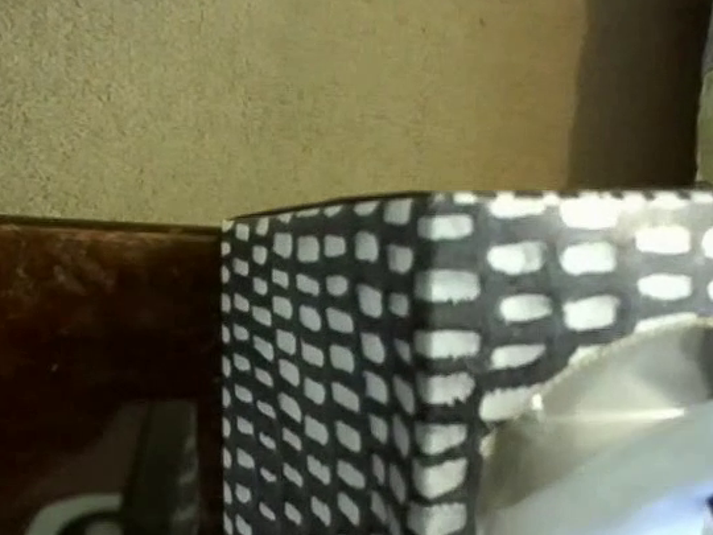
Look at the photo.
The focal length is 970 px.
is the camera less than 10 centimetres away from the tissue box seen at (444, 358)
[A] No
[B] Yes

A

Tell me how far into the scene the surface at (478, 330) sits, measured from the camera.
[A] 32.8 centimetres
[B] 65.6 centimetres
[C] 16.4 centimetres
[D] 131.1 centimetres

C

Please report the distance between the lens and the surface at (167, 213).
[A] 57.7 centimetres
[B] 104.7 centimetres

B

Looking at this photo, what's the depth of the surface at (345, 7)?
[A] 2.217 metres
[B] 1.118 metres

B

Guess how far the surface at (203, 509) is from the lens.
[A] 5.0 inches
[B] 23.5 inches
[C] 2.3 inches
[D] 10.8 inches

D

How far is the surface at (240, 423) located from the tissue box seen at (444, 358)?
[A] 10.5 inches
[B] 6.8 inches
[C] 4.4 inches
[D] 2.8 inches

C

